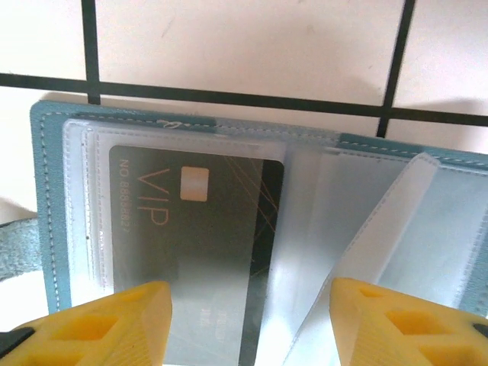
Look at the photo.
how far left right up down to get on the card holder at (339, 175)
Right by 0.030m, then up by 0.030m
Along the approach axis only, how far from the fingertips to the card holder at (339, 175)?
Around 0.025m
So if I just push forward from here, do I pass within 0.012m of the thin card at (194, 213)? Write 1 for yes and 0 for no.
0
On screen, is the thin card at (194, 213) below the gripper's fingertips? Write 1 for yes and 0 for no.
0
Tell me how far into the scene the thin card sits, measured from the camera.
Around 0.101m
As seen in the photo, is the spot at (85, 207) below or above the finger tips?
Above
